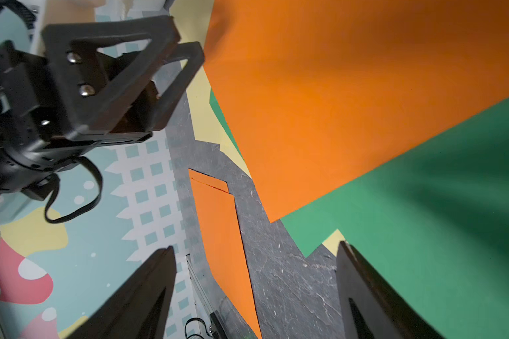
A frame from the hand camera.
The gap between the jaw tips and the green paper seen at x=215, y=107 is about 196 mm.
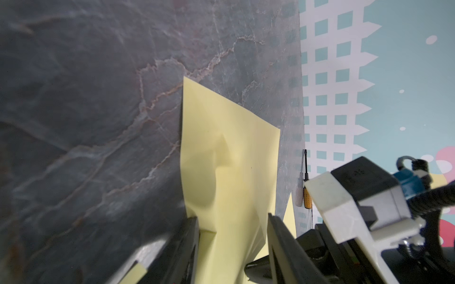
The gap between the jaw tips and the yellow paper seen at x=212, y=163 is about 39 mm.
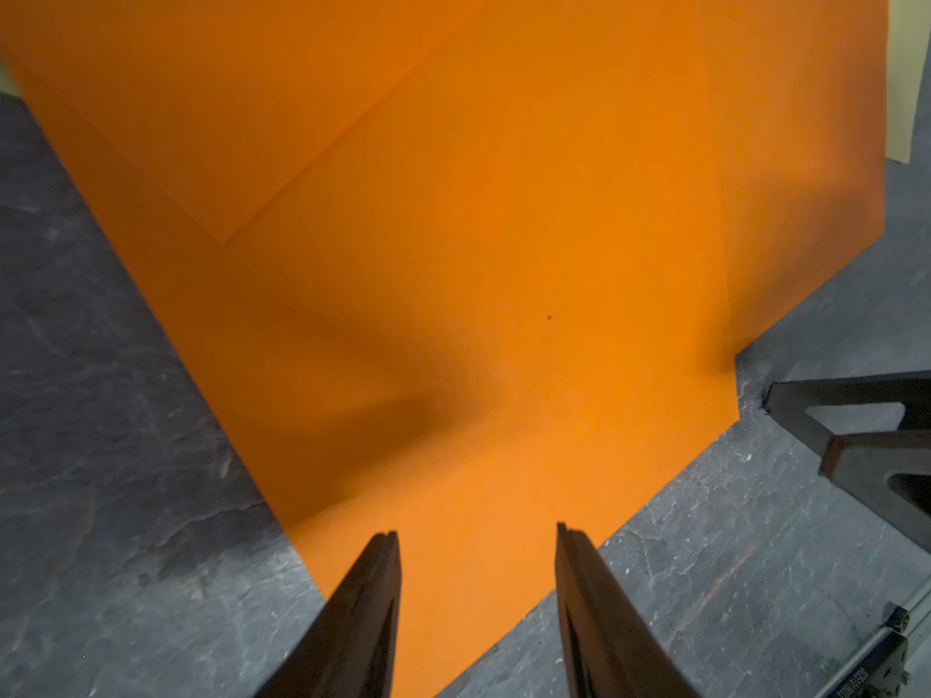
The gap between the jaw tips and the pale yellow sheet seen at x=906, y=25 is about 343 mm.
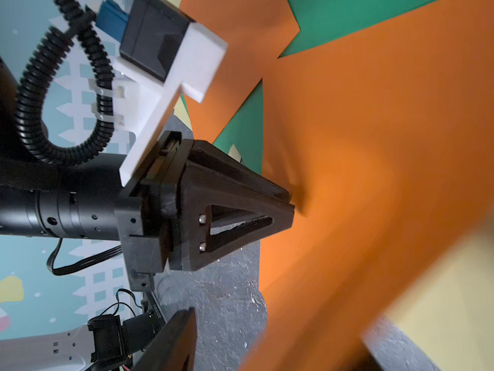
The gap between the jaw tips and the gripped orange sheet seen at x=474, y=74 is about 132 mm.
